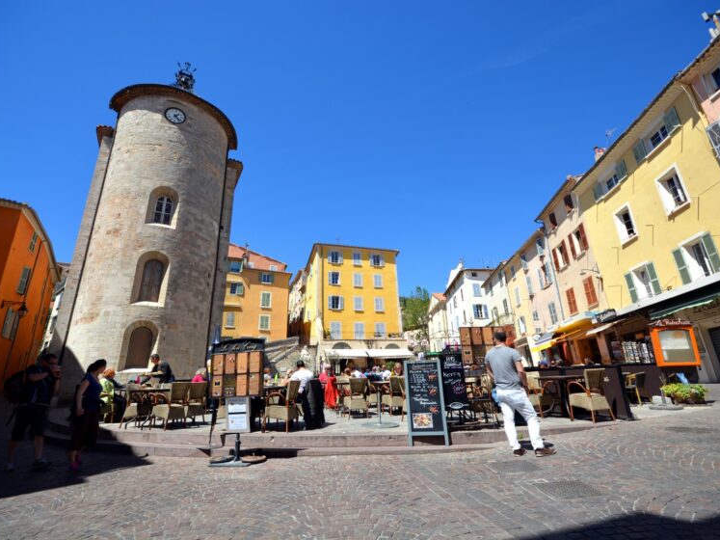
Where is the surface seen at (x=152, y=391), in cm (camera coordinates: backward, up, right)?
(-924, -313, -531)

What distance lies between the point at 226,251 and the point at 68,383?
951cm

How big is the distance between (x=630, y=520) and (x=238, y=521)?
3.39m

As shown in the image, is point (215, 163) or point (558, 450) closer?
point (558, 450)

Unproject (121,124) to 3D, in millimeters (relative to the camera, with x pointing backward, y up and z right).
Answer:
(-18862, 7583, -12437)

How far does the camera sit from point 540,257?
2452 centimetres

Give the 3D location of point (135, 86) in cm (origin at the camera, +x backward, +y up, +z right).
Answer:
(-1903, 969, -1184)

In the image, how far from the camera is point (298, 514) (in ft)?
11.5

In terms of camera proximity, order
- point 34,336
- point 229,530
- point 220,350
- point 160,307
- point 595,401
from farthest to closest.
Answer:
1. point 34,336
2. point 160,307
3. point 220,350
4. point 595,401
5. point 229,530

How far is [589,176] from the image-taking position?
19.4m

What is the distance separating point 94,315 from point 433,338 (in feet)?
133

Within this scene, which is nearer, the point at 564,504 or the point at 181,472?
the point at 564,504

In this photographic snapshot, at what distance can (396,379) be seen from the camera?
8.87 meters

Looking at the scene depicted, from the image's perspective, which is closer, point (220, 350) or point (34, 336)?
point (220, 350)

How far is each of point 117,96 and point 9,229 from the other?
8734mm

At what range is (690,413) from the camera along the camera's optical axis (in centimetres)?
734

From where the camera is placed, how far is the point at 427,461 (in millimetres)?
5335

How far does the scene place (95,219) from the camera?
1736 cm

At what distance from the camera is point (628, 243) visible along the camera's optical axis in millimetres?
16918

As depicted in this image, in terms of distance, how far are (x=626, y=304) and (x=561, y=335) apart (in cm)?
546

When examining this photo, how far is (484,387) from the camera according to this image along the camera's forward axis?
28.2 feet

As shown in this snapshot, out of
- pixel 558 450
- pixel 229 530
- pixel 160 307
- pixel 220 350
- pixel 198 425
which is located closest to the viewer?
pixel 229 530

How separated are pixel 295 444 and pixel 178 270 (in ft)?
43.2
